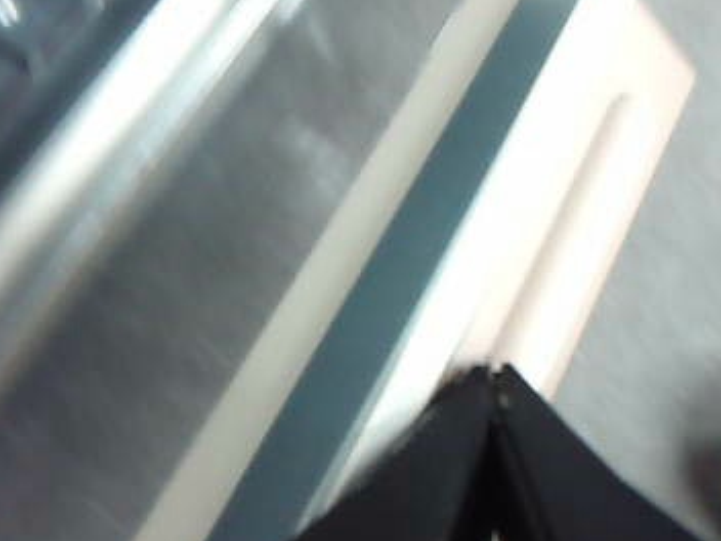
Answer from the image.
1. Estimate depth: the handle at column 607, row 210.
Its depth is about 5.9in.
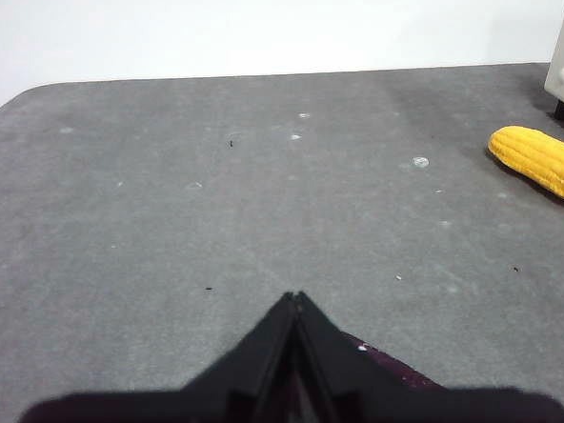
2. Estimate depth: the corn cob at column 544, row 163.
Its depth is about 14.8in.
